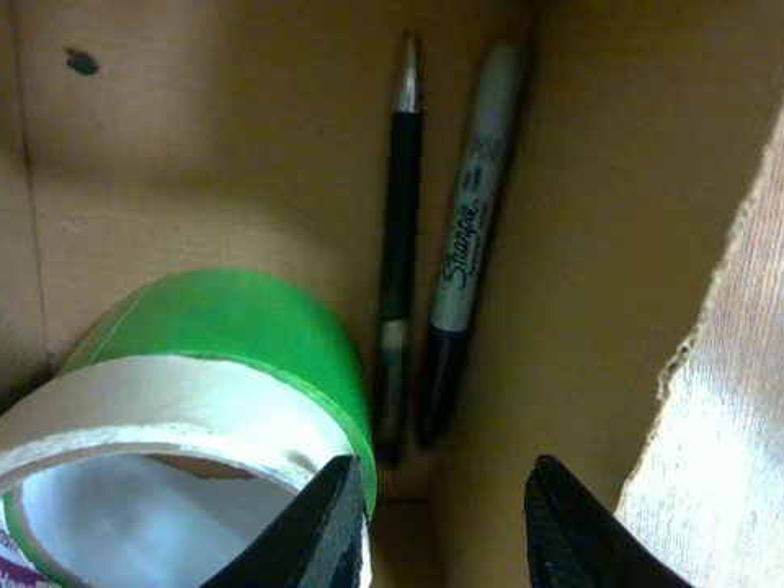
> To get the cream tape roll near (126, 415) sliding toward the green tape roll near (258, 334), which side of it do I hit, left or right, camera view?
left
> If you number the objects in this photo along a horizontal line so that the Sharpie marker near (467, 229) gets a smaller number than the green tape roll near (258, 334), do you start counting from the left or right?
right
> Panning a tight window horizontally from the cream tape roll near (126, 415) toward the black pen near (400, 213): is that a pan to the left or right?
right
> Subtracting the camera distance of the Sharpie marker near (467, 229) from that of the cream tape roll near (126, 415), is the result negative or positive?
negative
